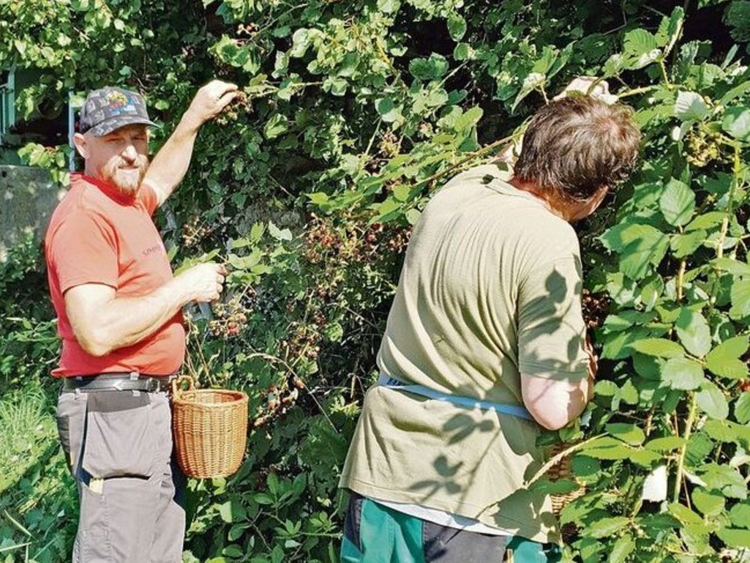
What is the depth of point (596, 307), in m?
2.23
